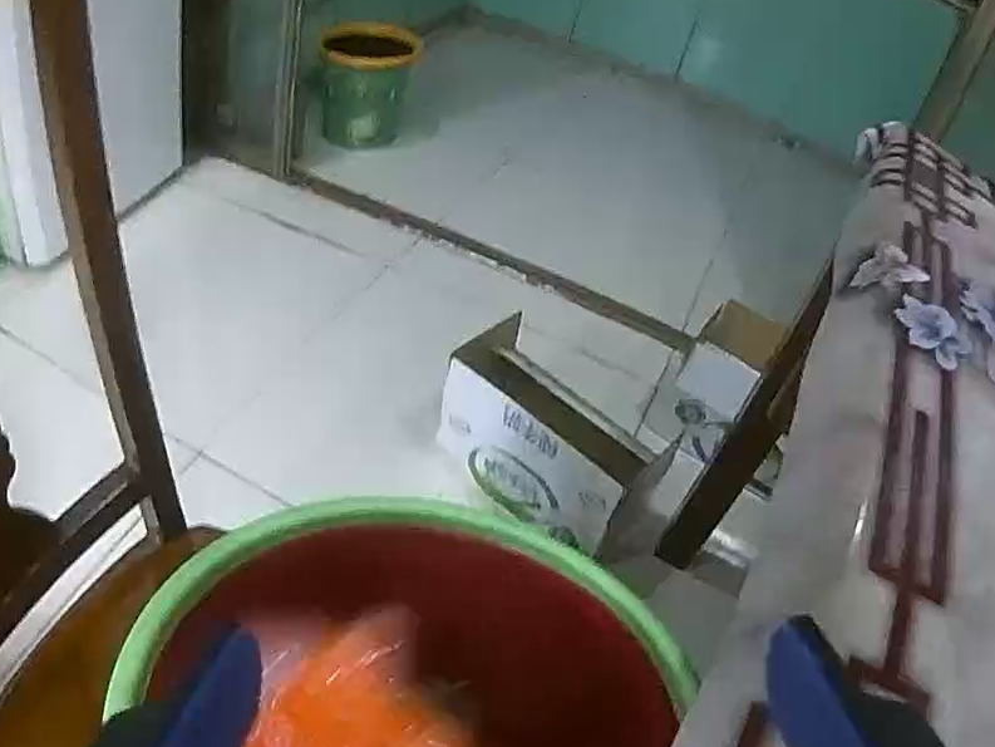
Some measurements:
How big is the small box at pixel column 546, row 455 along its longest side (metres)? 0.324 metres end to end.
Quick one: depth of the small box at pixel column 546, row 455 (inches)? Roughly 42.8 inches from the viewpoint.
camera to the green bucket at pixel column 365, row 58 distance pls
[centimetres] The green bucket at pixel column 365, row 58 sits about 182.1 centimetres away.
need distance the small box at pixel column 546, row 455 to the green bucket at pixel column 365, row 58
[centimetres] About 130.7 centimetres, straight-line.
